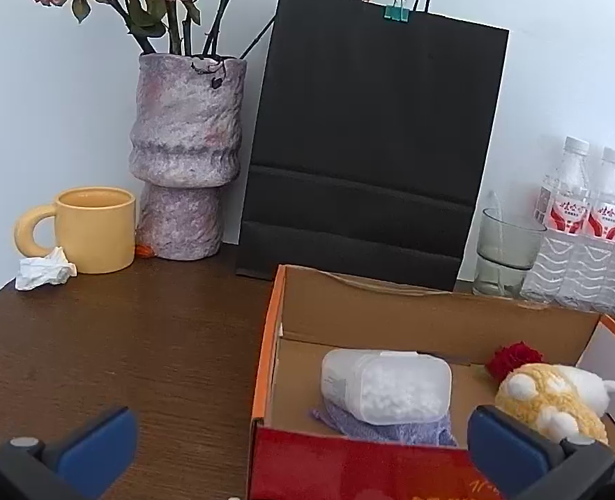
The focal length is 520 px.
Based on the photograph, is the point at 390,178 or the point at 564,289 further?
the point at 564,289

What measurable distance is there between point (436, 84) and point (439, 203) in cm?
13.1

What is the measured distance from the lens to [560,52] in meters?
0.599

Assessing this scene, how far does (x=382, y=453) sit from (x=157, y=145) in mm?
431

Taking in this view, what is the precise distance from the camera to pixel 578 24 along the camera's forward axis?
583mm

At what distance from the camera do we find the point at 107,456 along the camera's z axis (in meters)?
0.111

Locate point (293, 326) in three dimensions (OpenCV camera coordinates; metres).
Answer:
(-0.012, 0.069, 0.469)

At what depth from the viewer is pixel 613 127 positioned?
62.3 centimetres

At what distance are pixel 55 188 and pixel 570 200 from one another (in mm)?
723

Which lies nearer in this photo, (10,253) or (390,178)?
(390,178)

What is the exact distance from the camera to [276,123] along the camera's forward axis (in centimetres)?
55.2

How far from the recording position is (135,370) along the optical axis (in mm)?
394

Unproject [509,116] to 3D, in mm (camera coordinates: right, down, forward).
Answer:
(264, -179, 634)

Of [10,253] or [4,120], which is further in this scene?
[10,253]

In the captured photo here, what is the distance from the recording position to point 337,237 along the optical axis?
0.585 metres

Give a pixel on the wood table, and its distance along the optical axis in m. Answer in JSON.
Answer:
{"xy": [83, 345], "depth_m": 0.413}

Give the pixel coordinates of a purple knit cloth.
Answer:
[390, 429]

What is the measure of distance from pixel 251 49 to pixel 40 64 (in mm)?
317

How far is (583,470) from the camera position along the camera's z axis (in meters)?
0.077
